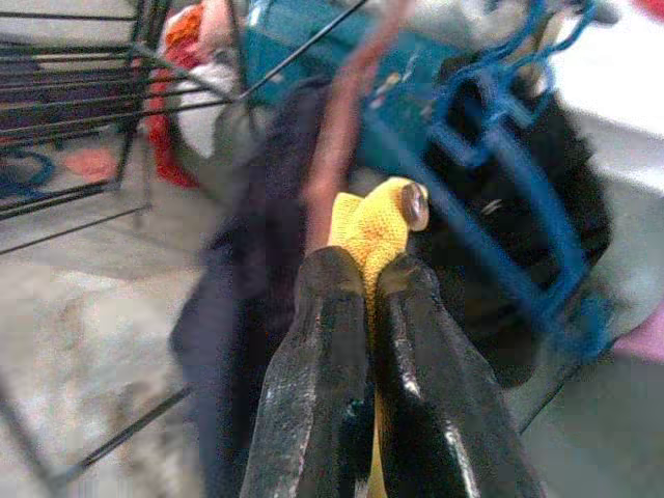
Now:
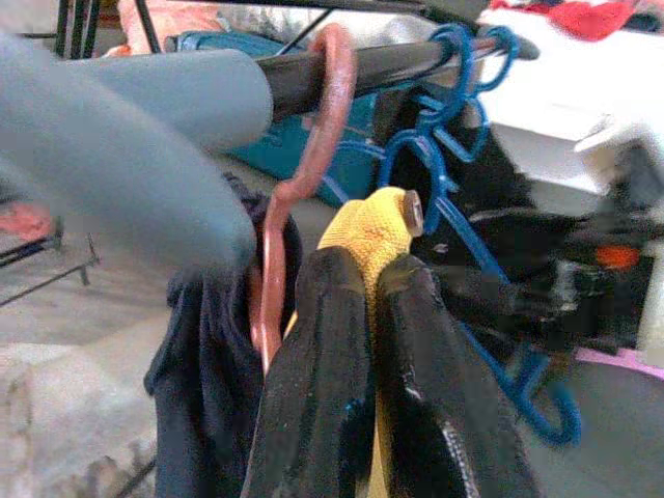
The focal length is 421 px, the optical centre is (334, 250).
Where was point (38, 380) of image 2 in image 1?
[90, 304]
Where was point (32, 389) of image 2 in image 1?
[84, 311]
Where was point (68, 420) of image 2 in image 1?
[112, 343]
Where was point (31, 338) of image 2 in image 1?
[87, 268]
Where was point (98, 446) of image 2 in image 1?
[134, 369]
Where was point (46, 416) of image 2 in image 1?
[93, 337]
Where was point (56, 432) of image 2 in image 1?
[101, 351]
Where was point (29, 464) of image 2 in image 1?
[77, 374]
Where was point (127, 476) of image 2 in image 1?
[157, 399]
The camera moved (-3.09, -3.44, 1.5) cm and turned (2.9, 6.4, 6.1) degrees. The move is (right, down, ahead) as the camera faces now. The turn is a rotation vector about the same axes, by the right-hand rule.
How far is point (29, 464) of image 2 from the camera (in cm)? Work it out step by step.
In image 1: (77, 374)
Lens distortion: small
With the camera's turn undone = (77, 374) rotated by (-2.9, -6.4, -6.1) degrees = (20, 441)
Parallax in y = 441 − 464 = -23 px
Pixels from centre = 441 − 250 = 191 px
Depth = (focal length × move down − pixels from centre × move ahead) ÷ parallax = (421 × (-3.44) − 191 × 1.5) ÷ (-23) = (-1448.24 − 286.5) ÷ (-23) = -1734.74 ÷ (-23) = 75.4 cm
